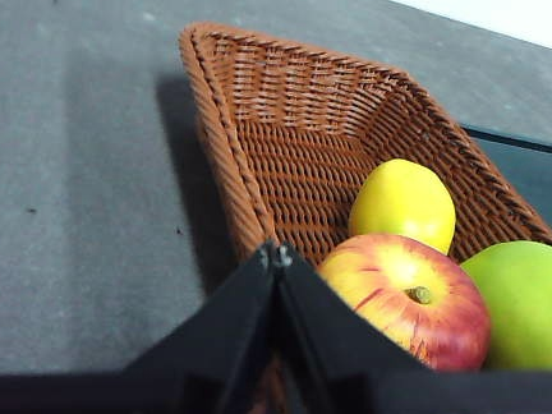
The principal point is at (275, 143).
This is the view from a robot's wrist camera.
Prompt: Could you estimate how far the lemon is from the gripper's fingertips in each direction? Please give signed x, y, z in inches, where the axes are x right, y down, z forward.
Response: (2.5, 0.1, 6.8)

